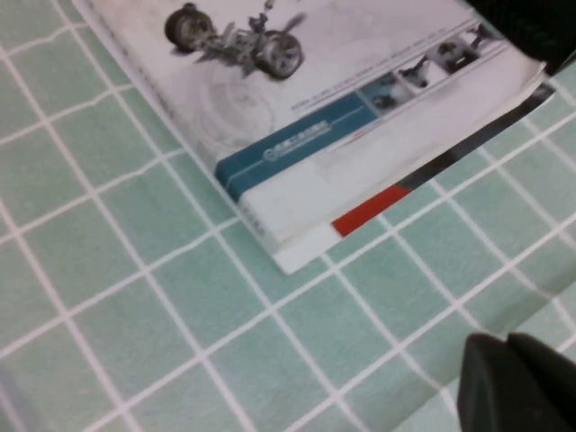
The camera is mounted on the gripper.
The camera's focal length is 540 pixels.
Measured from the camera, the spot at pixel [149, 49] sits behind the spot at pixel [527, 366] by 18.0 cm.
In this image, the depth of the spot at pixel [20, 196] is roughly 24.4 cm.
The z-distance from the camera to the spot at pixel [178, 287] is 23.6 cm.
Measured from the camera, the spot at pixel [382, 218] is 25.9 cm away.
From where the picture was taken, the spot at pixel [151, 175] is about 25.5 cm away.
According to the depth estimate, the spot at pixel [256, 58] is 28.1 cm from the camera.
